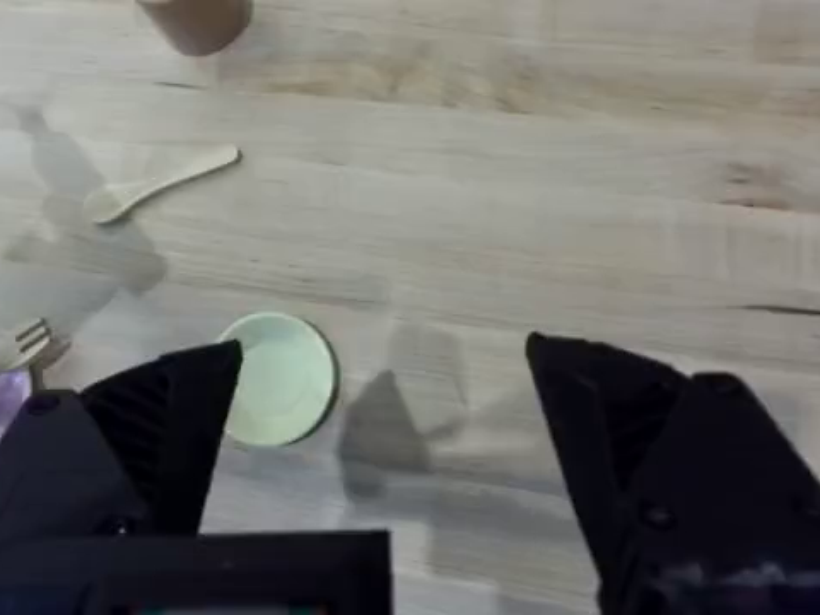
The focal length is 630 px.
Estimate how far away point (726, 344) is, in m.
0.35
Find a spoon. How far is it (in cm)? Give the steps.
Location: (110, 202)
Opposite edges: (87, 212), (238, 152)
Span in pixels = √((238 - 87)² + (212 - 152)²) = 162 px
Real span ≈ 10.9 cm
Depth = focal length × real span / span in pixels = 630 × 10.9 / 162 = 42.4 cm
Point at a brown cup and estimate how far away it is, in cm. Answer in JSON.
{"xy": [202, 24], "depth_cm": 40.1}
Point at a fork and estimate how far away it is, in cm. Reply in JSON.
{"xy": [19, 347], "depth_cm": 40.0}
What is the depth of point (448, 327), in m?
0.37
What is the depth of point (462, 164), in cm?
39.0
